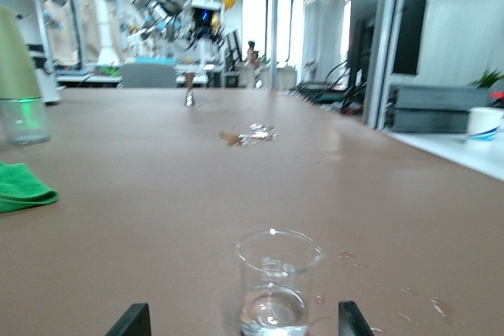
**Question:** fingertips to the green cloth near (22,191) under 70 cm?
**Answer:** yes

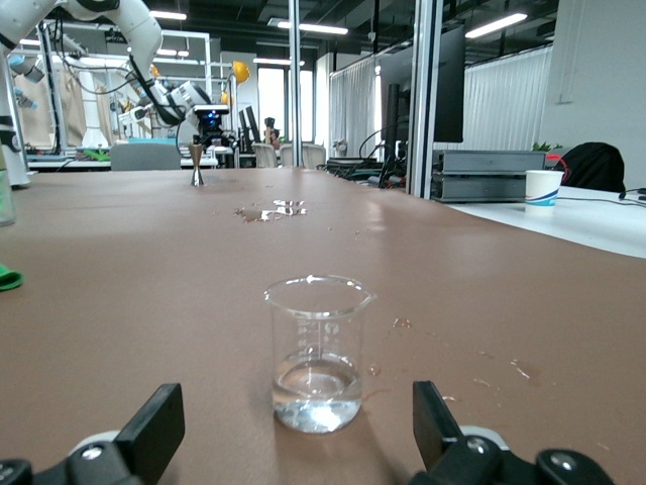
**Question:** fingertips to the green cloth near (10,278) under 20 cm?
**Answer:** no

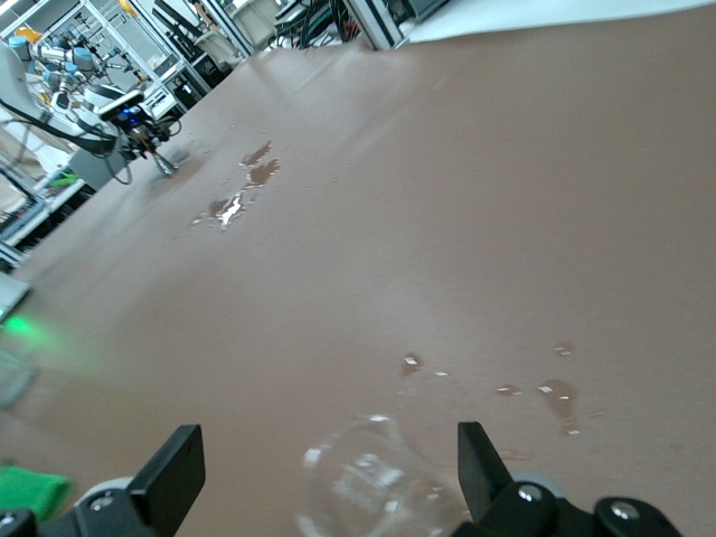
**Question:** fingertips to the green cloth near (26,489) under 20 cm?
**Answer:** no

